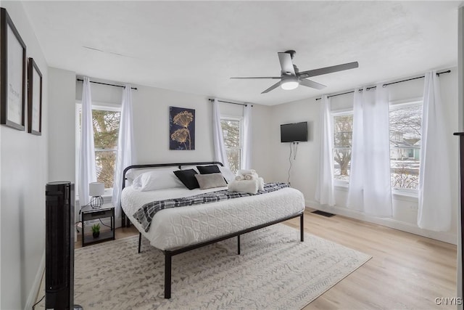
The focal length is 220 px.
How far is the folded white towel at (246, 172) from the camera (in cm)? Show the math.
Opposite edges: (236, 173), (256, 172)
Real size ≈ 31.2 cm
Apparent size = √((256 − 236)² + (173 − 172)²) = 20 px
Depth = focal length × real size ÷ apparent size = 220 × 31.2 ÷ 20 = 343.2 cm
